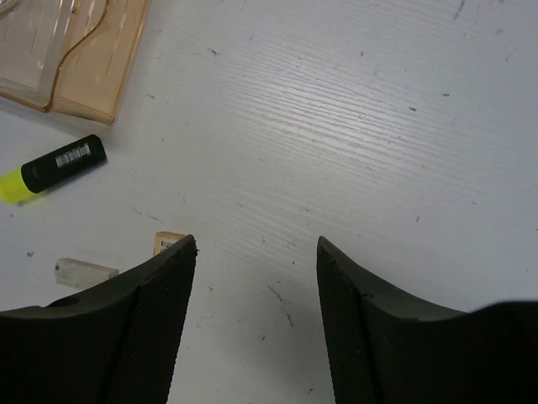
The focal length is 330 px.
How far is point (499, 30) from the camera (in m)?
0.204
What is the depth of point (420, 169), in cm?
21.8
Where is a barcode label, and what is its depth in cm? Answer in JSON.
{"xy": [77, 153], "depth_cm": 26.8}
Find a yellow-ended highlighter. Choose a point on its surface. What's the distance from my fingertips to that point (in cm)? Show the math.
Where the fingertips would meet: pixel (255, 243), depth ≈ 14.9 cm
Yellow-ended highlighter: pixel (39, 174), depth ≈ 27.5 cm
Forward = object depth - fingertip depth = 27.5 - 14.9 = 12.6 cm
Right of the fingertips ≈ -18.7 cm
Down from the fingertips ≈ -4.4 cm
Distance = √(forward² + right² + down²) = √(12.6² + (-18.7)² + (-4.4)²) = 23.0 cm
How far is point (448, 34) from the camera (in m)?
0.211
